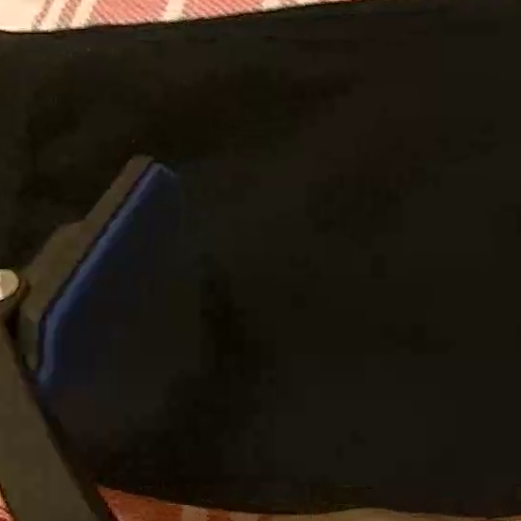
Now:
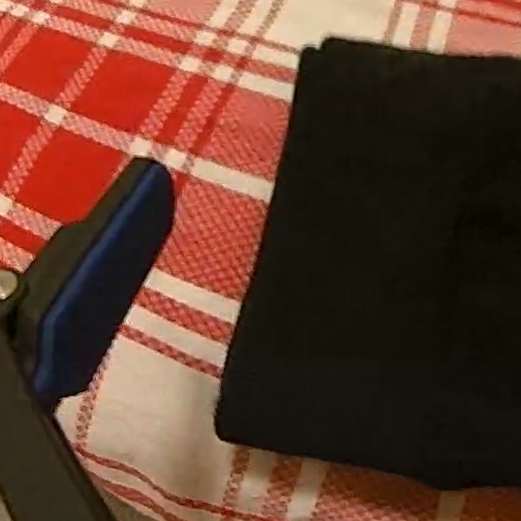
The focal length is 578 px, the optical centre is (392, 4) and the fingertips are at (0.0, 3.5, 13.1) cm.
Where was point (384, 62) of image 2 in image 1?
out of view
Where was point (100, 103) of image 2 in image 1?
out of view
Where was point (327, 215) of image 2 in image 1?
out of view
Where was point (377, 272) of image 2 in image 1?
out of view
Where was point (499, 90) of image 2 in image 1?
[73, 59]
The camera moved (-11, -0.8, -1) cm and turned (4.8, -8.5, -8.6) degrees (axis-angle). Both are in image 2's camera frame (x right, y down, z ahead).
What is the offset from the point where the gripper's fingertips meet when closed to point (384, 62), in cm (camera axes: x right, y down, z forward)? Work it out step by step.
Same point in image 1: out of view, so can't triangulate
Estimated depth ≈ 18.9 cm
Right of the camera = (x − centre x) × depth / focal length = (384 − 392) × 18.9 / 578 = -0.3 cm
Down from the camera = (y − centre y) × depth / focal length = (62 − 4) × 18.9 / 578 = 1.9 cm
From the fingertips = (right, down, depth) − fingertips = (-0.3, 1.9, 18.9) − (0.0, 3.5, 13.1) = (-0.3, -1.6, 5.8) cm
Is that point where the fingertips would close? no
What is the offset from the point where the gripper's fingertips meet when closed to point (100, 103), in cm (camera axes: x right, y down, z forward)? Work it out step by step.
Same point in image 1: out of view, so can't triangulate
Estimated depth ≈ 18.7 cm
Right of the camera ≈ -10.5 cm
Down from the camera ≈ 3.6 cm
From the fingertips = (right, down, depth) − fingertips = (-10.5, 3.6, 18.7) − (0.0, 3.5, 13.1) = (-10.5, 0.1, 5.6) cm
Is that point where the fingertips would close? no
